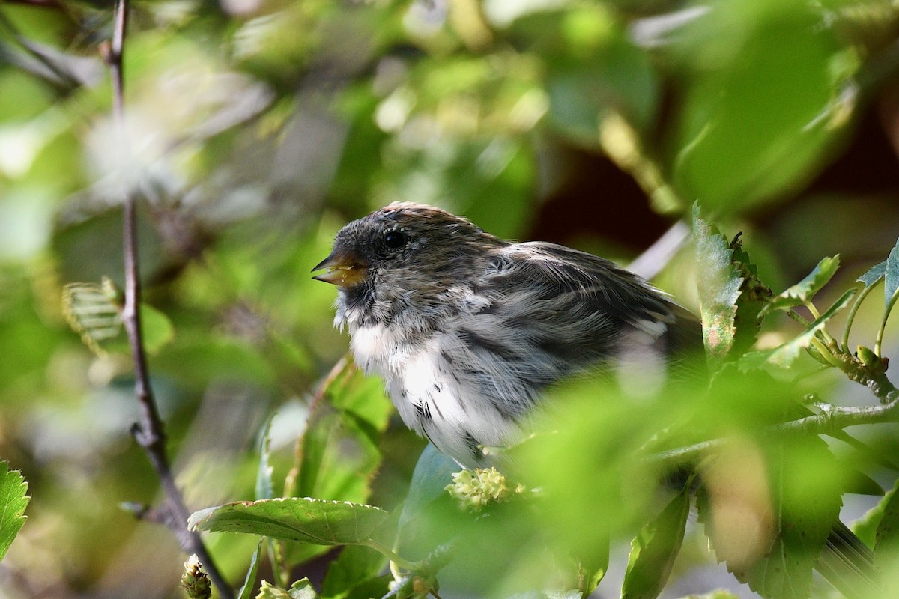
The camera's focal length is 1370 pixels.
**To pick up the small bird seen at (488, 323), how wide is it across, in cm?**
5.1 centimetres

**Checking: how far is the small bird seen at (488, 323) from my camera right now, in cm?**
29.8 centimetres

